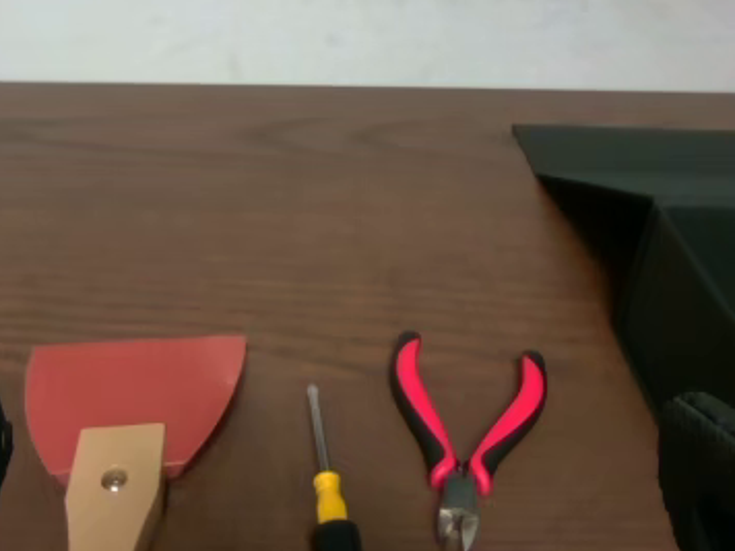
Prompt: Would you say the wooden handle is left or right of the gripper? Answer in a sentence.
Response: The side of the gripper that the wooden handle is on is the left.

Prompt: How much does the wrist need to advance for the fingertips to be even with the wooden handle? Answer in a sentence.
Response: Ignoring sideways offset, the wooden handle is ahead of the fingertips along the gripper's pointing direction by 10.8 cm.

